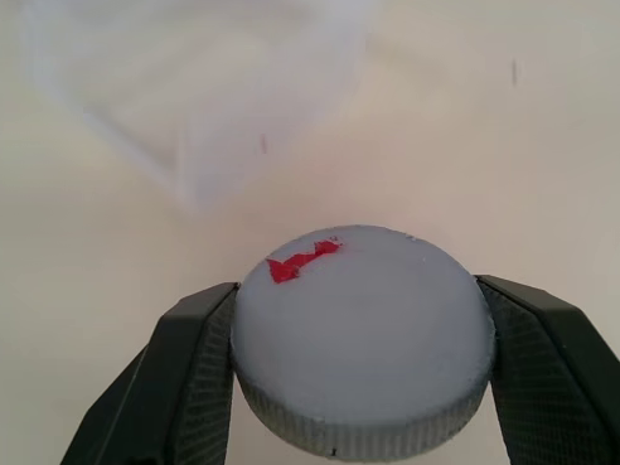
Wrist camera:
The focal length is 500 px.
the depth at the point at (480,318) in centimeters? Roughly 8.8 cm.
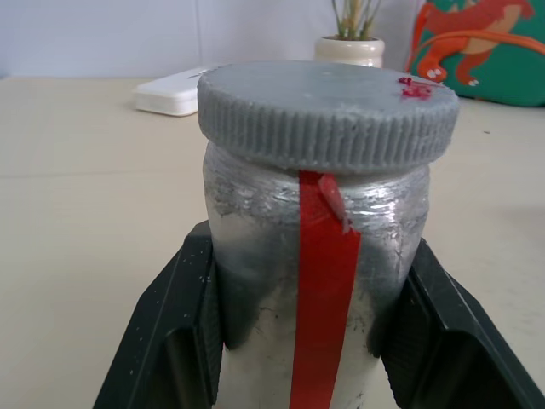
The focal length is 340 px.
the depth at the point at (429,98) in centimeters? Roughly 6.1 cm.
